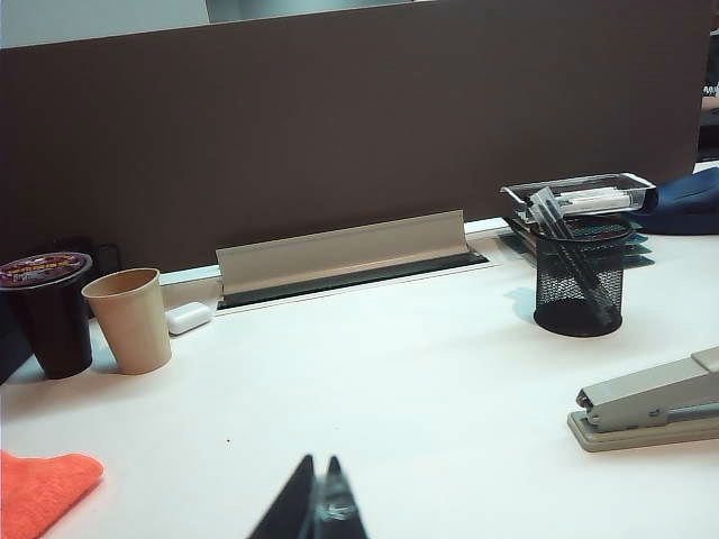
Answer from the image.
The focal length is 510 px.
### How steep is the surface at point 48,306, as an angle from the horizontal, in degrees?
78 deg.

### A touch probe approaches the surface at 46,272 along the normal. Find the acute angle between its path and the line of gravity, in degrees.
9 deg.

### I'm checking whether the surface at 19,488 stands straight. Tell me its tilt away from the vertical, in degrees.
85 deg.

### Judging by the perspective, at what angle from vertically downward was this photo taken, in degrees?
70 deg.

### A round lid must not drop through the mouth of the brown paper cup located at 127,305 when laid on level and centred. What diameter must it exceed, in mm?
63 millimeters.

